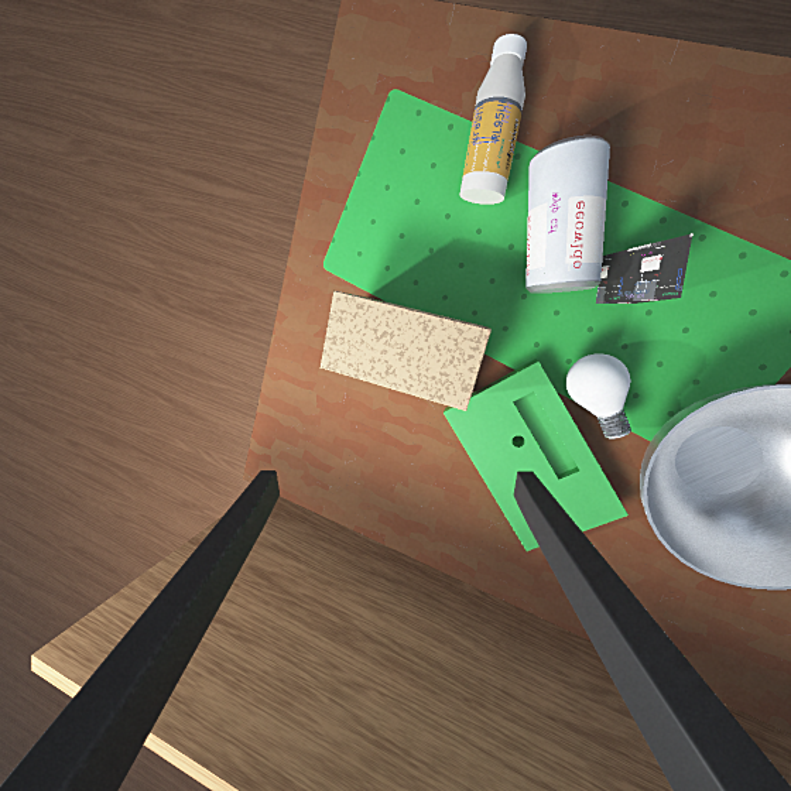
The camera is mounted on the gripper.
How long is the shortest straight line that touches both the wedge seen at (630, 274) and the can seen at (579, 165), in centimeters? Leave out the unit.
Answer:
2
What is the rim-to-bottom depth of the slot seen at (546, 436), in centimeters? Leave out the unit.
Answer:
1
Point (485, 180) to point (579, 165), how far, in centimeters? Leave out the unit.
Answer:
8
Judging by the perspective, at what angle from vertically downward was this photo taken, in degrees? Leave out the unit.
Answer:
19
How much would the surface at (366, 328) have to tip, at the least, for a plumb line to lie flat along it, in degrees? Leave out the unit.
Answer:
90
